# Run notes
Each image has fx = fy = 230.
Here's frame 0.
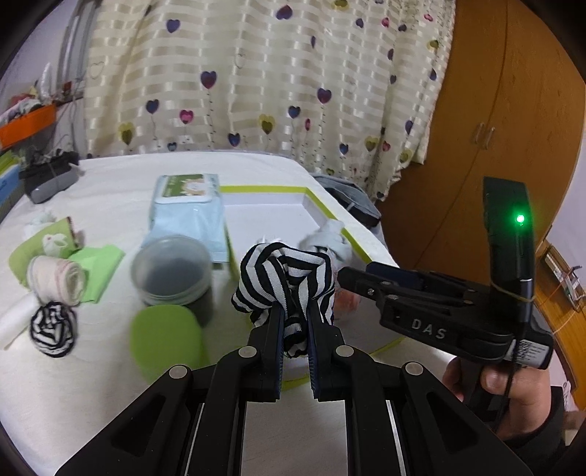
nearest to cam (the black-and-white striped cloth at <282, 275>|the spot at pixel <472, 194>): the black-and-white striped cloth at <282, 275>
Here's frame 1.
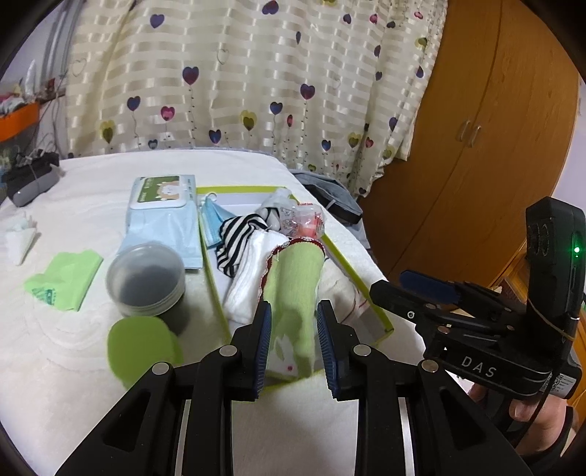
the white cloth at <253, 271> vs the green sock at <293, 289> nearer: the green sock
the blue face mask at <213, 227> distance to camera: 251 mm
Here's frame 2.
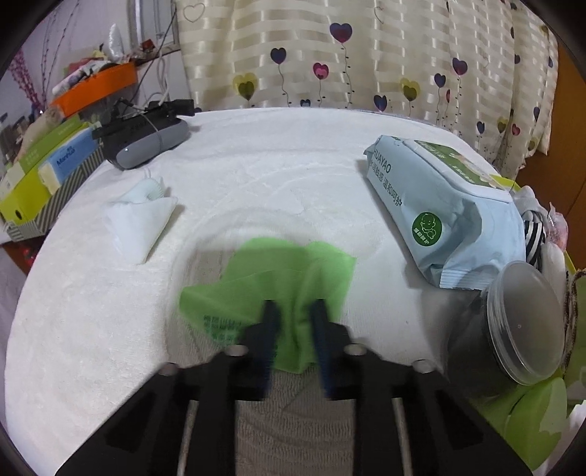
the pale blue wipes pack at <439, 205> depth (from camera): 121 mm
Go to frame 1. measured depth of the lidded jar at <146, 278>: 150 mm
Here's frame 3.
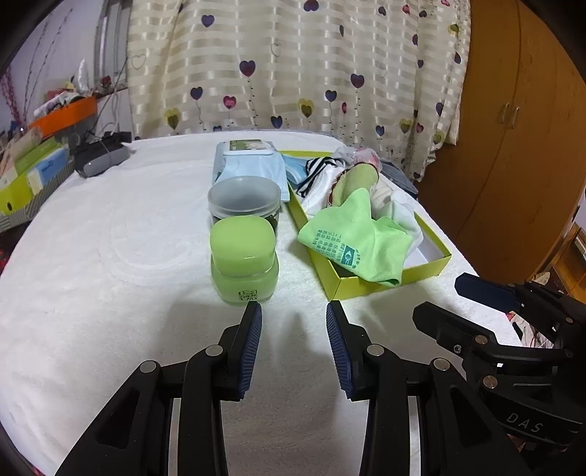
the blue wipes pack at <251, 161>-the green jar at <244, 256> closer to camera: the green jar
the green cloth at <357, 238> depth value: 187 mm
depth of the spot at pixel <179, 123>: 590 mm
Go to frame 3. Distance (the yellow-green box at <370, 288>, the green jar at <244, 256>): 116 mm
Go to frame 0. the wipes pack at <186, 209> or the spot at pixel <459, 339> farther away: the wipes pack at <186, 209>
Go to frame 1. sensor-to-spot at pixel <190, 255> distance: 205 mm
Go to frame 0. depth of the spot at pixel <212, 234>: 216 mm
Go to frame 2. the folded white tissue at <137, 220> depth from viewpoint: 135 mm
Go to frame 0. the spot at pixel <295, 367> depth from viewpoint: 174 mm
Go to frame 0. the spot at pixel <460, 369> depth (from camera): 112 mm
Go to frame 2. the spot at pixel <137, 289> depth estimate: 135 mm
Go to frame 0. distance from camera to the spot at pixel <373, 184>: 1009 mm
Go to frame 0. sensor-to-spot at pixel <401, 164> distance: 882 mm
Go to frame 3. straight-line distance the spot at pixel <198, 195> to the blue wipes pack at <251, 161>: 103 mm
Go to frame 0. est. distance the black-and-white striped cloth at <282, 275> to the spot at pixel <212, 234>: 123 mm
